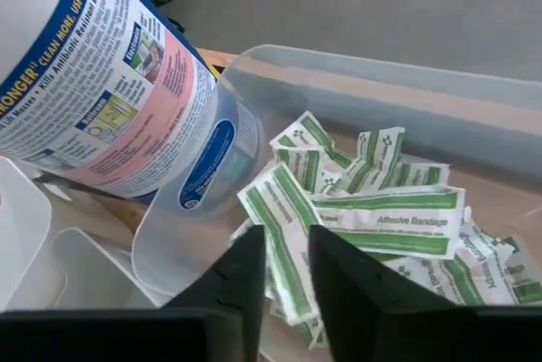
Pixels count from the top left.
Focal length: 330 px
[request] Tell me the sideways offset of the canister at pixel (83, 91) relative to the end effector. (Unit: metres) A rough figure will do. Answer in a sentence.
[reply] The left-right offset of the canister at pixel (83, 91) with respect to the end effector is 0.08 m to the left.
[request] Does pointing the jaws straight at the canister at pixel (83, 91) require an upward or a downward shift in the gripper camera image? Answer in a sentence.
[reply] In the wrist camera frame, the gripper points at the canister at pixel (83, 91) by going up.
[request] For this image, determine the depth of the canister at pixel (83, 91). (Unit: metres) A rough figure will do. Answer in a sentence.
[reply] The camera is separated from the canister at pixel (83, 91) by 0.13 m.
